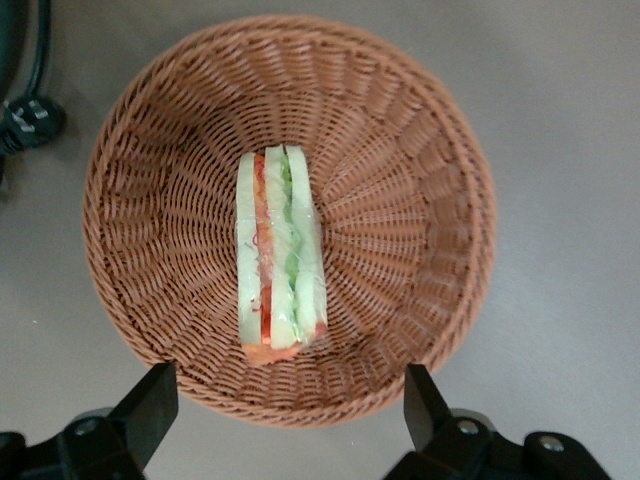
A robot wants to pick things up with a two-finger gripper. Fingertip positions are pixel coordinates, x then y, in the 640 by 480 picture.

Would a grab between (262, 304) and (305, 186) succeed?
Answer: No

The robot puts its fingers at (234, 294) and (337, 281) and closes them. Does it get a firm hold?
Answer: Yes

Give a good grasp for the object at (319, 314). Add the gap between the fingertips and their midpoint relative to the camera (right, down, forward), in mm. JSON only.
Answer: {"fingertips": [[229, 253], [337, 246]], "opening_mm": 75, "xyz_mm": [-27, 3, 266]}

